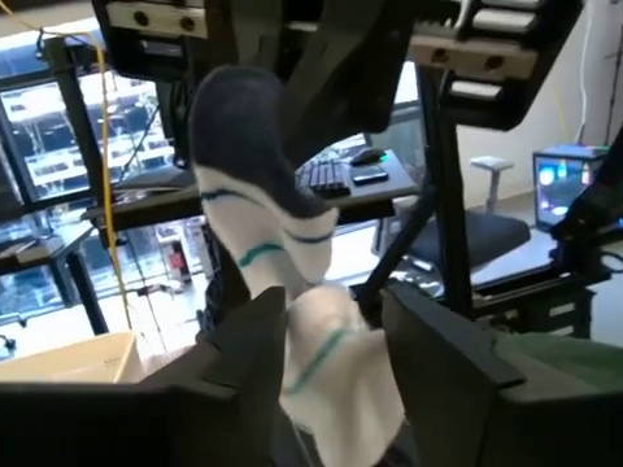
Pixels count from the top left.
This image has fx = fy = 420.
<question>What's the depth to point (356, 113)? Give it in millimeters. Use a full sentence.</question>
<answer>The distance between the lens and point (356, 113) is 176 mm.</answer>
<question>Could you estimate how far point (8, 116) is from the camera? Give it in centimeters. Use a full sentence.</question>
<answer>The distance between the lens and point (8, 116) is 280.1 cm.</answer>
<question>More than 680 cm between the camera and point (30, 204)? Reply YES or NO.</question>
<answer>NO</answer>
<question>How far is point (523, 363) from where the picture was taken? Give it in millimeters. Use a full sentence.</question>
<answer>Point (523, 363) lies at roughly 66 mm from the camera.</answer>
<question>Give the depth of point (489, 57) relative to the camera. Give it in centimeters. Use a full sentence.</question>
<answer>In this image, the depth of point (489, 57) is roughly 17.4 cm.</answer>
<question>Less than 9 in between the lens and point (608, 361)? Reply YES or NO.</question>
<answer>NO</answer>
